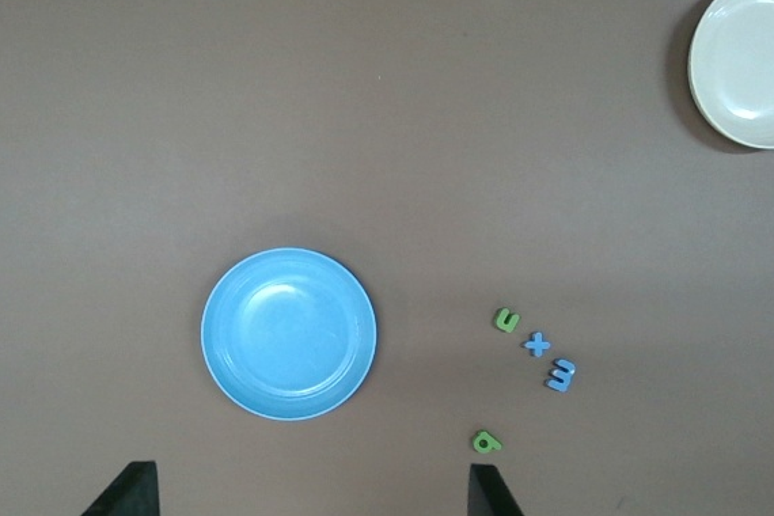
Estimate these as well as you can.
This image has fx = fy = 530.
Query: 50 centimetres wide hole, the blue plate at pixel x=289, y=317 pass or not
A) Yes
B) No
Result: A
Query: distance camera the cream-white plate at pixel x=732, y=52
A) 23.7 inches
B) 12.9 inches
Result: A
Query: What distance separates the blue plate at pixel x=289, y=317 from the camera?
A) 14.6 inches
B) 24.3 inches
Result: B
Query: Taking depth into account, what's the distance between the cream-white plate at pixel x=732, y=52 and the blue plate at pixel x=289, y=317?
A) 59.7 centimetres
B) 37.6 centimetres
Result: A
